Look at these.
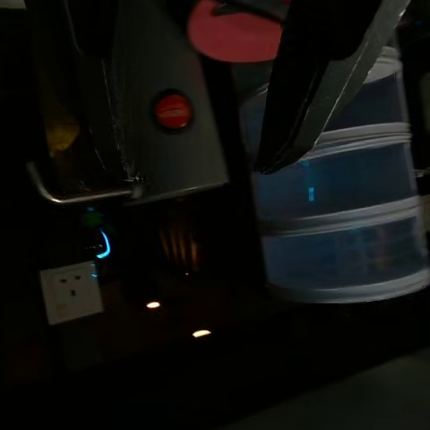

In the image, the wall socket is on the left.
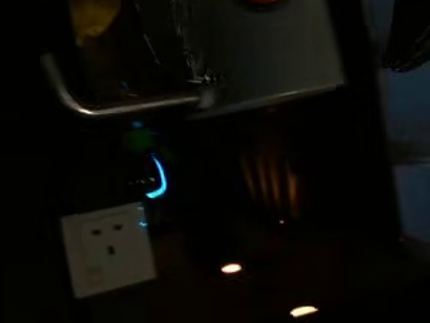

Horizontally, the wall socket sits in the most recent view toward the left.
